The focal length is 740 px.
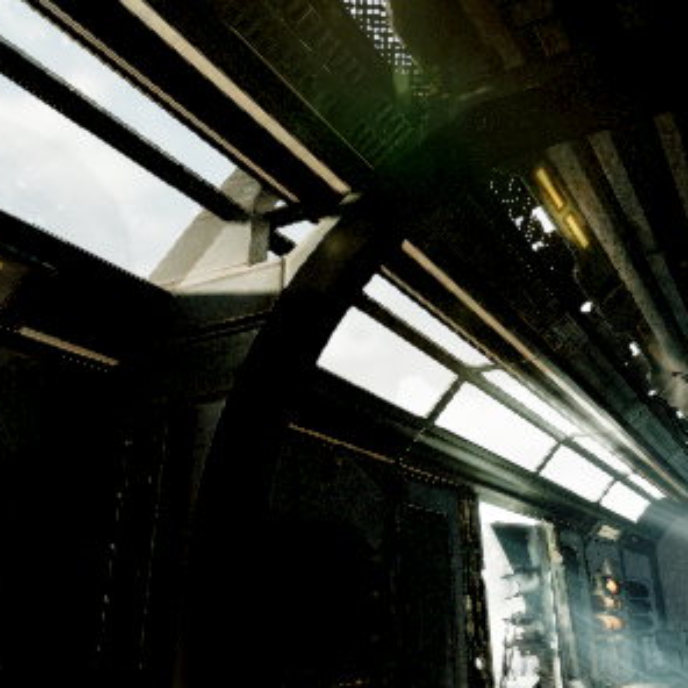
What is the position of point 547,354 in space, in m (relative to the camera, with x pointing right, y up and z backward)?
(2.10, -0.09, -7.37)

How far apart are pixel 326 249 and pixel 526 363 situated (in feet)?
12.8

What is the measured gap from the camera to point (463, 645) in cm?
869

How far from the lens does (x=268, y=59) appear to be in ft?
11.9

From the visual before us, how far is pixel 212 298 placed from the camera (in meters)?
4.76

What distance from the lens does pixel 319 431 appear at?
6.80 metres

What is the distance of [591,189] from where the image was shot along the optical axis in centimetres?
564

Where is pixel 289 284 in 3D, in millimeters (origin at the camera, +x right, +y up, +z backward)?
(-291, 366, -4450)

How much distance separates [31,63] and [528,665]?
2241cm

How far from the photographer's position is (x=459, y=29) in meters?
4.04

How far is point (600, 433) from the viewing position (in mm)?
10497

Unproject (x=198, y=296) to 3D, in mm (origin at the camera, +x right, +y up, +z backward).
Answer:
(-873, 321, -4833)

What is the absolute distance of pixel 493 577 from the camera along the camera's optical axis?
25884 millimetres

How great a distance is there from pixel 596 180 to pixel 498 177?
1.20 metres

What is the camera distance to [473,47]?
4182 mm

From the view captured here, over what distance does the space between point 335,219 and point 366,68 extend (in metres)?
0.92
